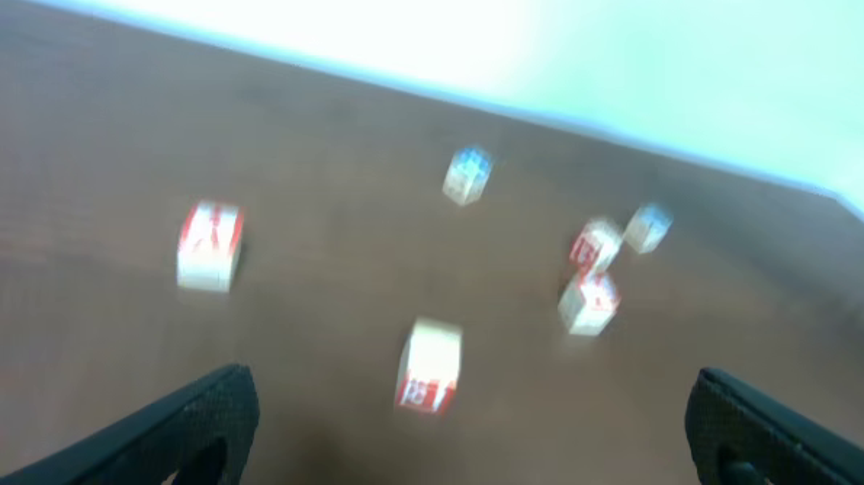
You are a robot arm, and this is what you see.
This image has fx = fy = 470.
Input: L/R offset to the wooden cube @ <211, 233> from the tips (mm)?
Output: Left 154 mm
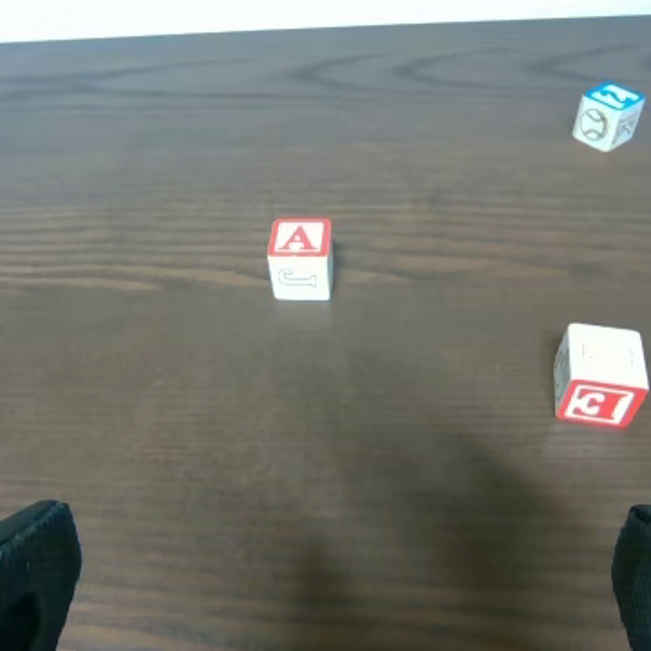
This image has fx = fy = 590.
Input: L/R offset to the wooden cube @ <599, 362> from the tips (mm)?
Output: Right 105 mm
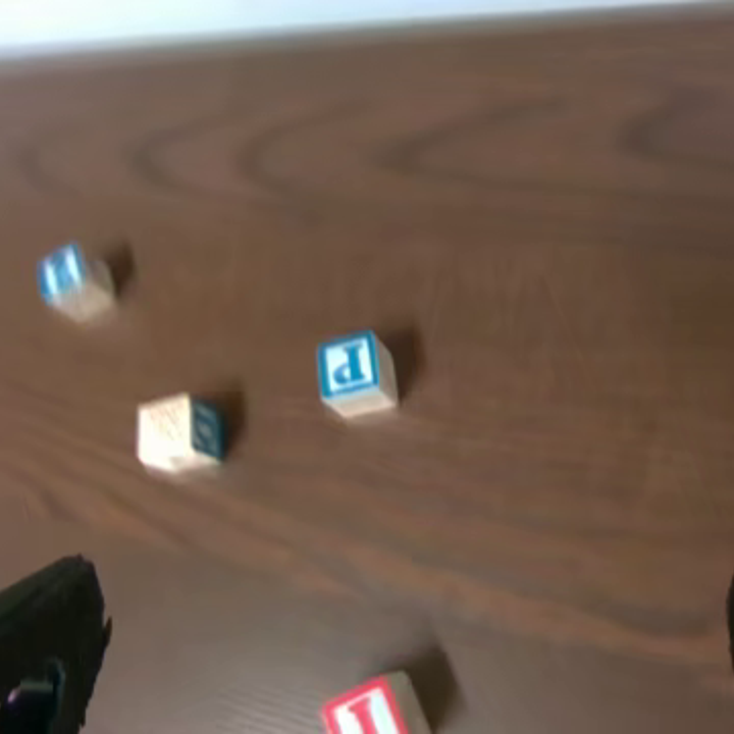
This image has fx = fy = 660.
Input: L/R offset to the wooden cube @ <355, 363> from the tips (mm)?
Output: Left 25 mm
